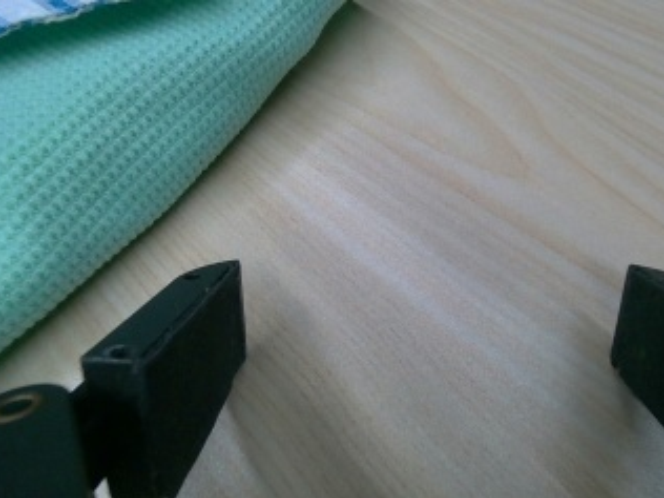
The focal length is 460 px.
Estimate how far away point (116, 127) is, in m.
0.106
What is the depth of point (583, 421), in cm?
9.5
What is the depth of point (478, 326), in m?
0.105
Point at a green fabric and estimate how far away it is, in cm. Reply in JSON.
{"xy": [95, 108], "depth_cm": 10.4}
